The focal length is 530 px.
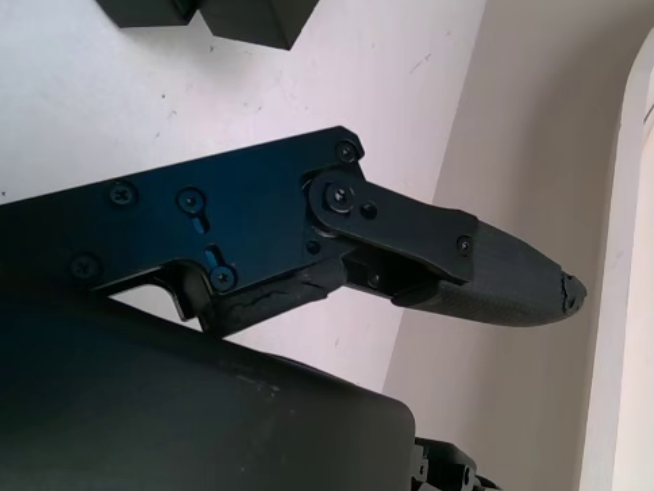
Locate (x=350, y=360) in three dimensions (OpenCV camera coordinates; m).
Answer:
(0.027, 0.128, 0.589)

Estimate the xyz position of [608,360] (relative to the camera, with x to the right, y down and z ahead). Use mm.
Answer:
(353, 144, 629)

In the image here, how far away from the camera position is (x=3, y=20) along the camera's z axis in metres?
0.200

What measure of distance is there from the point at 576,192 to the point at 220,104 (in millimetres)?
744

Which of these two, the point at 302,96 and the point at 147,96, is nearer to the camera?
the point at 147,96

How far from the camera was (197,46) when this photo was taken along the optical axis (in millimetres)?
289

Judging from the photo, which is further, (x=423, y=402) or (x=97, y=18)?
(x=423, y=402)

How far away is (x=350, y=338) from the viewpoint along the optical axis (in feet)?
1.893

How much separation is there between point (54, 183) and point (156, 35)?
8.8 cm

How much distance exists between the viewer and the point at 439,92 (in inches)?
28.80

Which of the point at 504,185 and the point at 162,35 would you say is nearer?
the point at 162,35

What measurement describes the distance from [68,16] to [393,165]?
1.363 feet

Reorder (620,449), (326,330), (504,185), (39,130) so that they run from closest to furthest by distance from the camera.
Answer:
(39,130)
(326,330)
(620,449)
(504,185)

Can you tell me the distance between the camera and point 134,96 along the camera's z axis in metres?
0.257

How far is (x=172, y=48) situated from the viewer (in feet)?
0.897

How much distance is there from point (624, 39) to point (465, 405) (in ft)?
2.406

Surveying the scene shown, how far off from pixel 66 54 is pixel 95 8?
2.5 cm

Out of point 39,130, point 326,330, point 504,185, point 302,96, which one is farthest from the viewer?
point 504,185

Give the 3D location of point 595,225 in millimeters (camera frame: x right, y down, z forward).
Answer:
(442, -34, 839)

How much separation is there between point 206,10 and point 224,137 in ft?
0.323

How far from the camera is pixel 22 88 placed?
0.688 ft

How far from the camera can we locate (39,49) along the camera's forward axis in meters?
0.213

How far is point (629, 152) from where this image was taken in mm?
733
